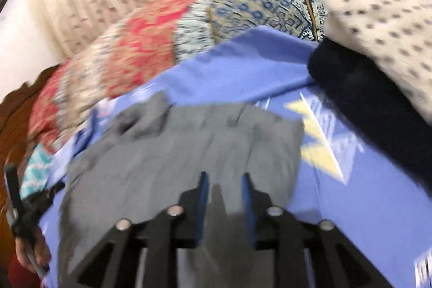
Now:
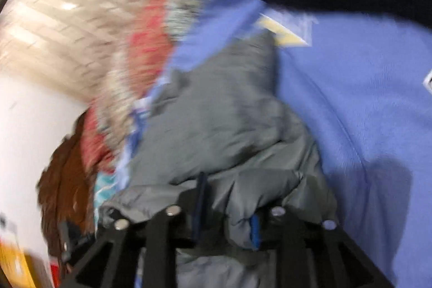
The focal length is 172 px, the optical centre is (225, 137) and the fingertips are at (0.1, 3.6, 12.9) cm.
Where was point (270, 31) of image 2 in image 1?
[302, 124]
